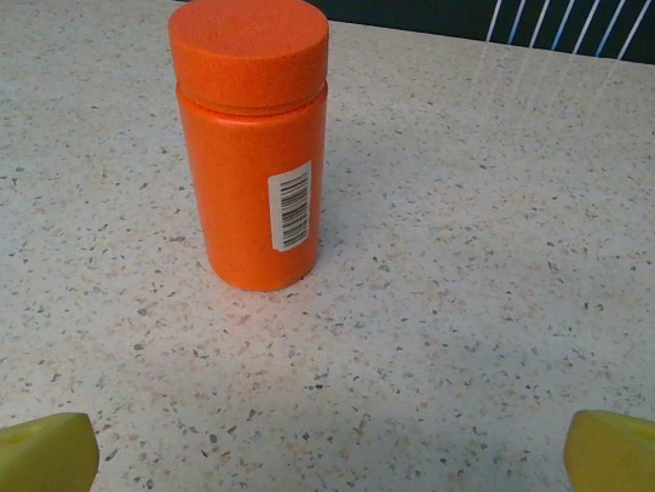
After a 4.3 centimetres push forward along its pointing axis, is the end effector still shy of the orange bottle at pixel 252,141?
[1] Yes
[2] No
[1]
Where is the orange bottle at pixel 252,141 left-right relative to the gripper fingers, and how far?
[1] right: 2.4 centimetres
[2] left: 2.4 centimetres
[2]
